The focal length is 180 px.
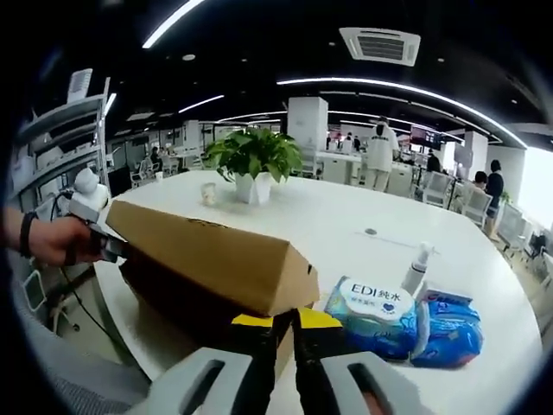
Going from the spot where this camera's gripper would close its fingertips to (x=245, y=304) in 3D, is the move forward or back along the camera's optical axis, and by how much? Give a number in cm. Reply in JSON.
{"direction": "back", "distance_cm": 4.4}

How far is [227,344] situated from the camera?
64 mm

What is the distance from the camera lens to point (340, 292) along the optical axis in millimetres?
237

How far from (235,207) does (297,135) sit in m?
5.059

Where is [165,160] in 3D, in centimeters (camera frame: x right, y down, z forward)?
(-349.6, -182.7, 421.6)

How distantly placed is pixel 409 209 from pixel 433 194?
2.167 metres

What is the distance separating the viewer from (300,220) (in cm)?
59.4

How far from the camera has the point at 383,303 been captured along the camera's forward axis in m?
0.199

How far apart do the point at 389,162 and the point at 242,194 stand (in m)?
2.491

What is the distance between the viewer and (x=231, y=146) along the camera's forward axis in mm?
601

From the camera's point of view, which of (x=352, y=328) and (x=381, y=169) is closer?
(x=352, y=328)

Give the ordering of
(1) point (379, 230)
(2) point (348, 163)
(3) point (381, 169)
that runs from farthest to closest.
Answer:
(2) point (348, 163) → (3) point (381, 169) → (1) point (379, 230)

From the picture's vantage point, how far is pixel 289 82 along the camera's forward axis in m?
3.281

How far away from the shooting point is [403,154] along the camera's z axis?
4.478 m

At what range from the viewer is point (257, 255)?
0.096m

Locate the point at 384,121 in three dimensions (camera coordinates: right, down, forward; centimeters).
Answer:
(148.3, -154.9, 216.9)

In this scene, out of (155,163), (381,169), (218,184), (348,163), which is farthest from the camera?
(155,163)

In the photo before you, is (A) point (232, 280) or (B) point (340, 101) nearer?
(A) point (232, 280)

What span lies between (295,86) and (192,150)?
357.9 cm

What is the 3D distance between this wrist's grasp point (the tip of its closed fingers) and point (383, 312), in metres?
0.137

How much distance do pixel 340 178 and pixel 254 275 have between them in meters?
3.253

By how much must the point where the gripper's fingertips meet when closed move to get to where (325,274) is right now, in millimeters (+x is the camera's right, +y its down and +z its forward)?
(68, 49, 229)

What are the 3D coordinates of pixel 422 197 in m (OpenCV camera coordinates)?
(2.116, -0.404, 2.258)

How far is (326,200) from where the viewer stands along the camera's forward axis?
788mm

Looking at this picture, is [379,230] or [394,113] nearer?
[379,230]

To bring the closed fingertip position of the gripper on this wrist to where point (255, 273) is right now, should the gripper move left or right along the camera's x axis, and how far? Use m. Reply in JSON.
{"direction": "left", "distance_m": 0.027}
